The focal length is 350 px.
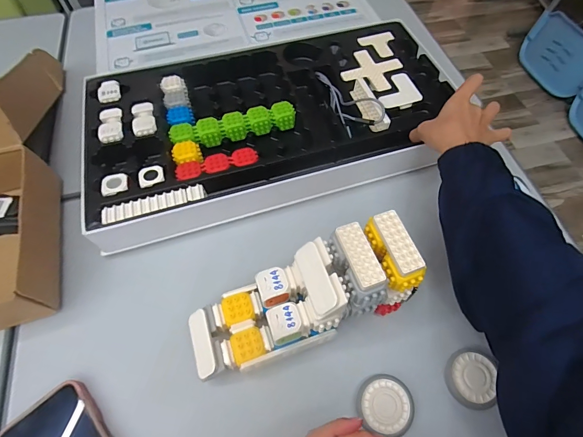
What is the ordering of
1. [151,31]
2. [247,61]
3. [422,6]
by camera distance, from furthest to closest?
[422,6], [151,31], [247,61]

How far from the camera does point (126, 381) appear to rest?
1.319ft

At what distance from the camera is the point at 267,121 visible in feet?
1.737

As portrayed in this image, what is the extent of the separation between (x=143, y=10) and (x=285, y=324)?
72.1 cm

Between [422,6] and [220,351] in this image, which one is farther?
[422,6]

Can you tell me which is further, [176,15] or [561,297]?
[176,15]

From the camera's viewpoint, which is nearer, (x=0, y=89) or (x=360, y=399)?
(x=360, y=399)

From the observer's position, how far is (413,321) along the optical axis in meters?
0.404

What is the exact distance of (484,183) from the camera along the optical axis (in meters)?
0.315

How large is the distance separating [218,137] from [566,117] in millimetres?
1527

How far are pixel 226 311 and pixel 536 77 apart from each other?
1738 mm

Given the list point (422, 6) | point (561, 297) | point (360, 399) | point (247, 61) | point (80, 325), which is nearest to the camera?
point (561, 297)

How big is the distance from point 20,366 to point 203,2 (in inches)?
28.01

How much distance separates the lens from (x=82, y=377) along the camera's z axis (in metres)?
0.404

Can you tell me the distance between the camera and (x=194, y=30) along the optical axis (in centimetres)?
70.3

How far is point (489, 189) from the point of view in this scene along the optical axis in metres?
0.314

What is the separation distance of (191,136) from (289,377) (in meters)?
0.350

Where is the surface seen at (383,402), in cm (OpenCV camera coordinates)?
(9.6, 19.0, 35.1)

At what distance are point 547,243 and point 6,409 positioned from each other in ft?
1.798

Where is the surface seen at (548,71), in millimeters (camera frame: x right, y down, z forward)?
(1115, -638, 1404)

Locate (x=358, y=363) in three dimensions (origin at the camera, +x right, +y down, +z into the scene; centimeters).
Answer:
(7.6, 16.1, 38.2)

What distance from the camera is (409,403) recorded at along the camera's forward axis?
348 millimetres

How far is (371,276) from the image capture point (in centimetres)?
30.2
